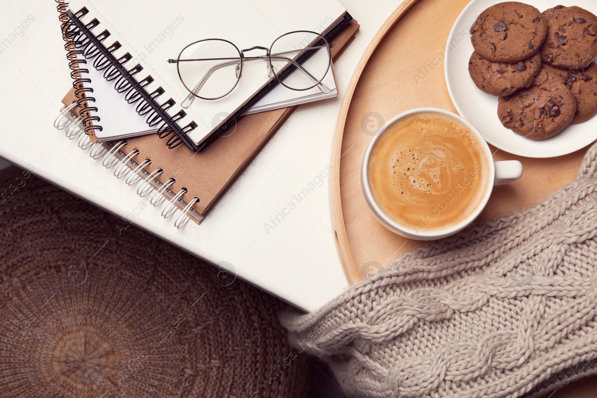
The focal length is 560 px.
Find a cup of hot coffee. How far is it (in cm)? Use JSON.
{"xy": [430, 174], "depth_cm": 44.8}
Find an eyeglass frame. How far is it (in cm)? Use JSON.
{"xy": [265, 56], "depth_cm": 49.3}
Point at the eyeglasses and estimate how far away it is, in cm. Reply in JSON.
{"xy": [228, 61], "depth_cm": 49.2}
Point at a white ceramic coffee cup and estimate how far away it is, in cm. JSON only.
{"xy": [437, 233], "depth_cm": 43.4}
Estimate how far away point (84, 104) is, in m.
0.497
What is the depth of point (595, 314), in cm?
45.2
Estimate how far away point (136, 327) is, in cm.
64.3
